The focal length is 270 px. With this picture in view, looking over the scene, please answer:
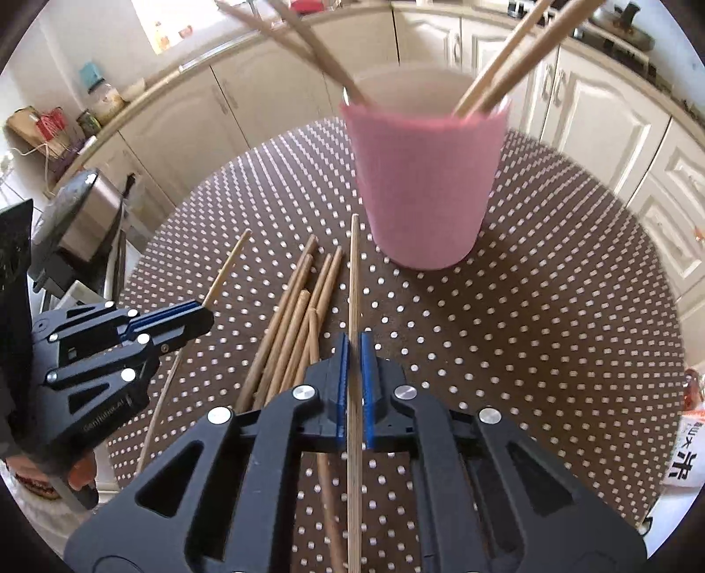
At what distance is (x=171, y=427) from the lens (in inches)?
5.49

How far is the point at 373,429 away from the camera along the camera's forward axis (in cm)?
6.6

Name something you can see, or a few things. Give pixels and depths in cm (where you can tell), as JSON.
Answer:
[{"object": "thin chopstick", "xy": [353, 273]}, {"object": "pink cup", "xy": [425, 184], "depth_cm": 11.0}, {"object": "dotted brown table", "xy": [551, 334], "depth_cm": 13.4}]

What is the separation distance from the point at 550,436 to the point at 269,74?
1209mm

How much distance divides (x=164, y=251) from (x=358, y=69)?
1209 mm

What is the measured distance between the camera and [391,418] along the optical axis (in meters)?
0.07

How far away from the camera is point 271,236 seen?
0.690 ft

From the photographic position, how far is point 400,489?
0.11 meters

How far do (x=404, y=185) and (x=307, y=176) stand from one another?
0.15 meters

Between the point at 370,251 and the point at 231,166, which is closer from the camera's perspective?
the point at 370,251

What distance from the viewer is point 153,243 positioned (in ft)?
0.79

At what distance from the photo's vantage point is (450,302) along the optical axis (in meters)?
0.16

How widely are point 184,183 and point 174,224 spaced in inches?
36.23

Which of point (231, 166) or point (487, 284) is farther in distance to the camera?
point (231, 166)

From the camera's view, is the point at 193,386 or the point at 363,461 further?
the point at 193,386

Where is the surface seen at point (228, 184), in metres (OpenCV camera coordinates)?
(-0.134, -0.096, 0.261)

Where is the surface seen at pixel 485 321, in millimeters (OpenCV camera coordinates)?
(80, 29, 148)

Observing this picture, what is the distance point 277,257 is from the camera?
199mm
